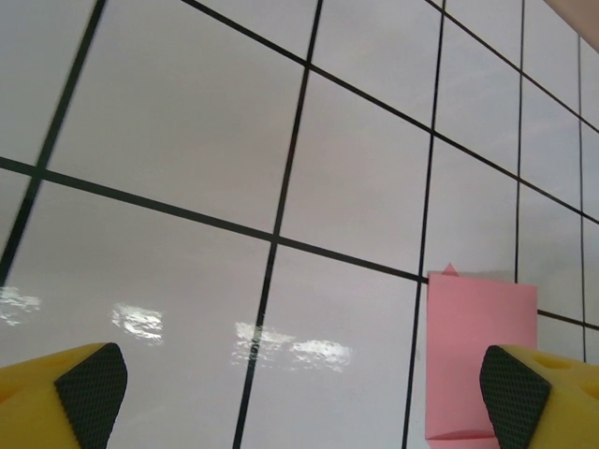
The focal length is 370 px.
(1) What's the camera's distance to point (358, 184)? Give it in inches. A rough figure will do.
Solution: Around 8 in.
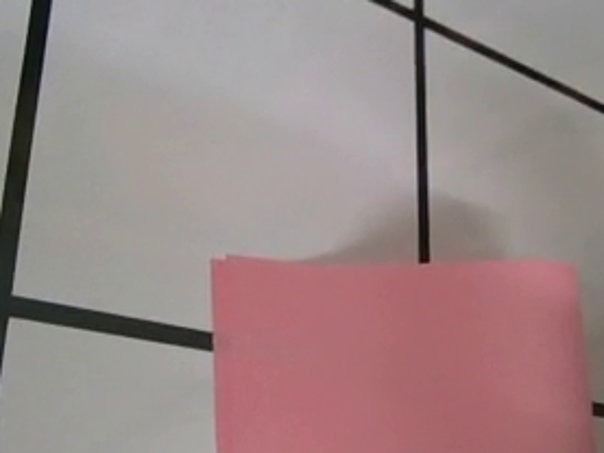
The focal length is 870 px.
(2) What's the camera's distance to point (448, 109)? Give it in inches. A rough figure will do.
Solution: Around 9 in.
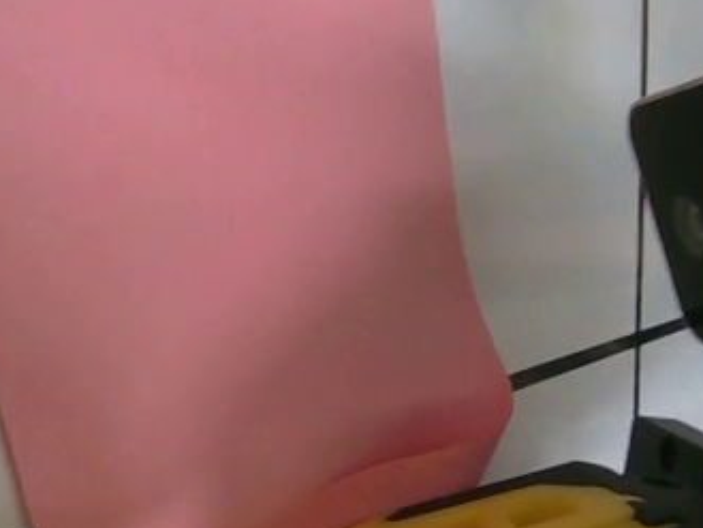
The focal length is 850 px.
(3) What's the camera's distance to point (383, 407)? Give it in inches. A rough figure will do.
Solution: Around 6 in.
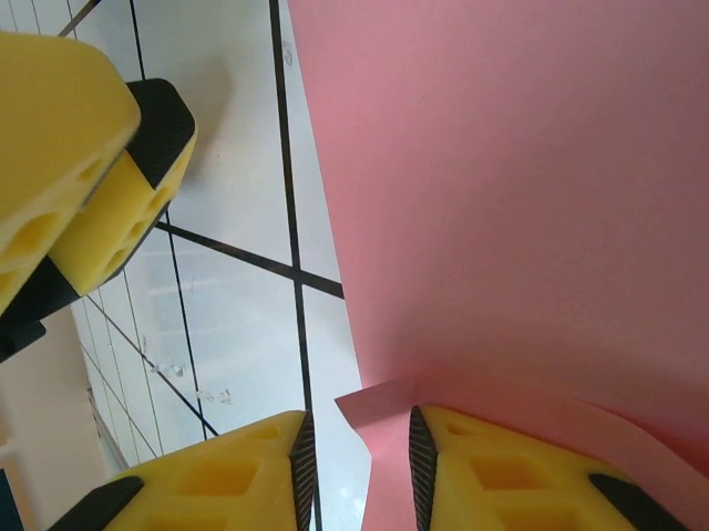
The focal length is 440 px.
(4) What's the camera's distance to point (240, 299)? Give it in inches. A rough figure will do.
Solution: Around 6 in.
